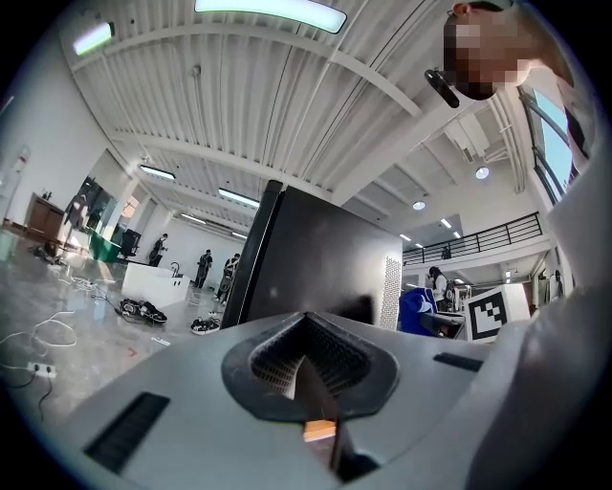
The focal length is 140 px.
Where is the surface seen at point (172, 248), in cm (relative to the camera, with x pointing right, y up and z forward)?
(-453.3, -18.9, 396.7)

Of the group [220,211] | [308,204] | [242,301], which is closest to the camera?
[242,301]

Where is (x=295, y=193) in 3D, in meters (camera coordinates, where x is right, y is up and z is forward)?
(-0.020, 0.104, 0.297)

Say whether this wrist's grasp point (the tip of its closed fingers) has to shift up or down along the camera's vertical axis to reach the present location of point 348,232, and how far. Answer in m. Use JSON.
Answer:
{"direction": "up", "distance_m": 0.078}

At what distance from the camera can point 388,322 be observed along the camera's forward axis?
1.014 feet

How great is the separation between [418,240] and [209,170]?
25.284ft

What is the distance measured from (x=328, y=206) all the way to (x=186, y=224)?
574.5 cm

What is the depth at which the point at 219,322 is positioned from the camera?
207.5 centimetres

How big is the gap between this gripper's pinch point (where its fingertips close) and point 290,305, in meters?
0.144

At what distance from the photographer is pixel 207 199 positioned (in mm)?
3752

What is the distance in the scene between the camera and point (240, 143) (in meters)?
2.010

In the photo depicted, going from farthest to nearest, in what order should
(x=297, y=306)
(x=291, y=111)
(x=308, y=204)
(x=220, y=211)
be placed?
(x=220, y=211)
(x=291, y=111)
(x=308, y=204)
(x=297, y=306)

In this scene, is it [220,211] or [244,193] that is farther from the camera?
[220,211]

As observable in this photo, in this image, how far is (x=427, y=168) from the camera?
271.9 centimetres

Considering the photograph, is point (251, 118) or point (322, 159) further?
point (322, 159)

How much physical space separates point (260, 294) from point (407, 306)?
294mm

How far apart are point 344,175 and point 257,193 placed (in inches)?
83.71

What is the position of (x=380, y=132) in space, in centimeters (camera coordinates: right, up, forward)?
(95.1, 138.9, 143.6)

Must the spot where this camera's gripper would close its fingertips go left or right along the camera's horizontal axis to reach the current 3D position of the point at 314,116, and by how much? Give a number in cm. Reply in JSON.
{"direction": "right", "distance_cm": 11.3}

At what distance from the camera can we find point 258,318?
0.215m

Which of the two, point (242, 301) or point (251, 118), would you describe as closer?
point (242, 301)

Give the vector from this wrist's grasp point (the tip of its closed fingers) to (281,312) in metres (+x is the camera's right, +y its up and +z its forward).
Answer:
(-0.047, -0.065, 0.121)

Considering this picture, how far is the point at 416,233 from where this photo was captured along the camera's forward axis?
5.012m

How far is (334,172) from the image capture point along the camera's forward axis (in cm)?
230.2

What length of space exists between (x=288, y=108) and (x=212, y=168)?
2236mm

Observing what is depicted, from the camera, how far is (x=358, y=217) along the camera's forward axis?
34.4cm

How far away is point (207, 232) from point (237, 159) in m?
3.273
